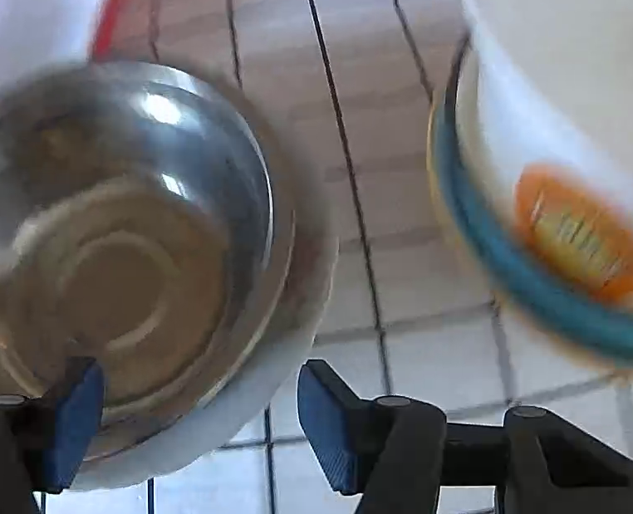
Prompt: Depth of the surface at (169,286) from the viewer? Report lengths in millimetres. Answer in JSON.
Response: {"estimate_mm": 258}

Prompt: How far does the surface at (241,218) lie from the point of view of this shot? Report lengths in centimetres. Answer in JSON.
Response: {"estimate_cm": 24.0}

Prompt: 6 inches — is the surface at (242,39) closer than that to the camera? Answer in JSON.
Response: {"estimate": false}

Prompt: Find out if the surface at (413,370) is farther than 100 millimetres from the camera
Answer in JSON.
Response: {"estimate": true}

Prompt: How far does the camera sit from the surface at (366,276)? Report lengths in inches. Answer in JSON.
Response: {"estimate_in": 10.4}

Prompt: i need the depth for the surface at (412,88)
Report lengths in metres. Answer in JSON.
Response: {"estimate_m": 0.308}

